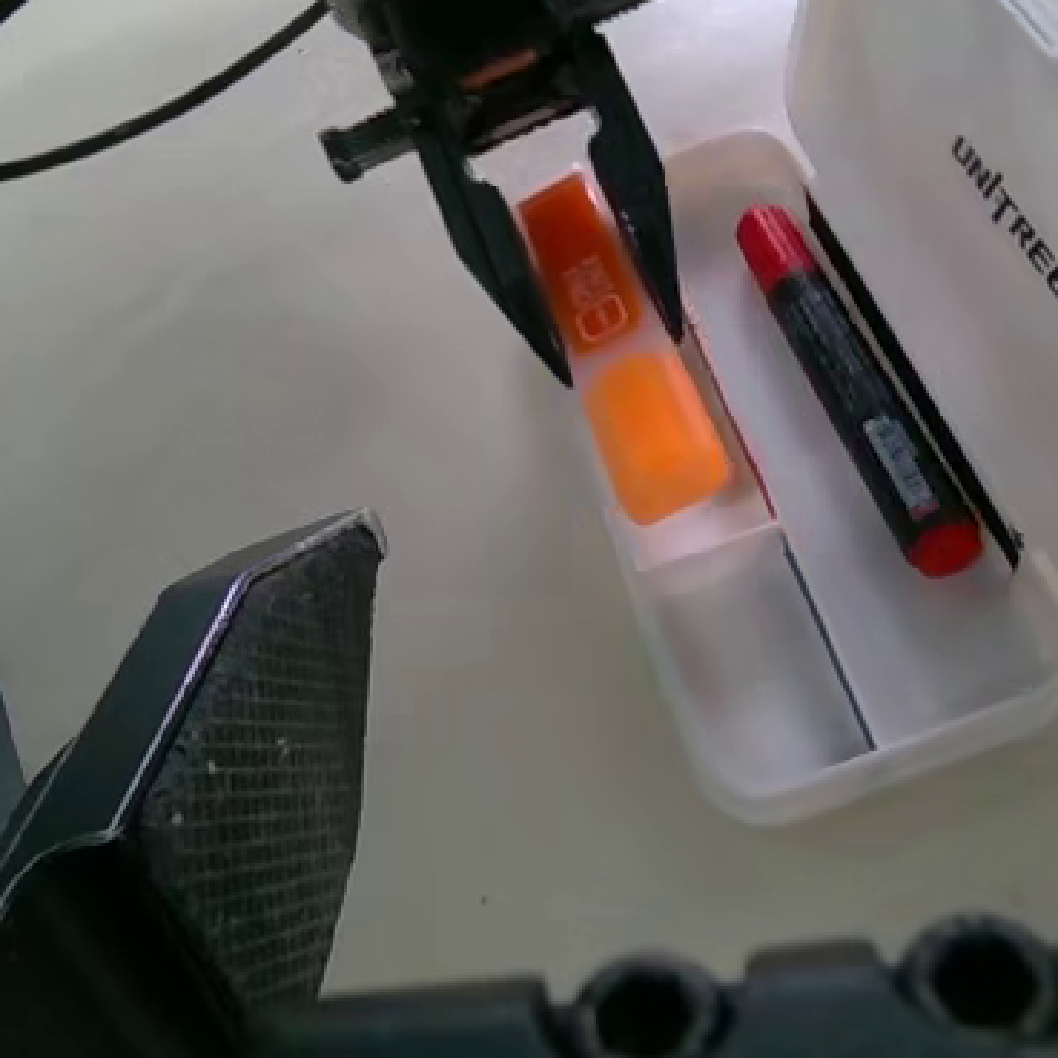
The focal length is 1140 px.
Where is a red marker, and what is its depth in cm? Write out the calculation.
Location: (855, 391)
Endpoints: (823, 407), (885, 371)
Size in the image = √((885 − 823)² + (407 − 371)²) = 72 px
Physical size ≈ 1.8 cm
Distance from the camera = focal length × physical size ÷ size in the image = 1140 × 1.8 ÷ 72 = 28.5 cm
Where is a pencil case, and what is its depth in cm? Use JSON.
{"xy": [1053, 319], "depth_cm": 23.2}
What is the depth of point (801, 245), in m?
0.32
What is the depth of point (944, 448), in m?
0.28
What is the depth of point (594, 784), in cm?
25.1
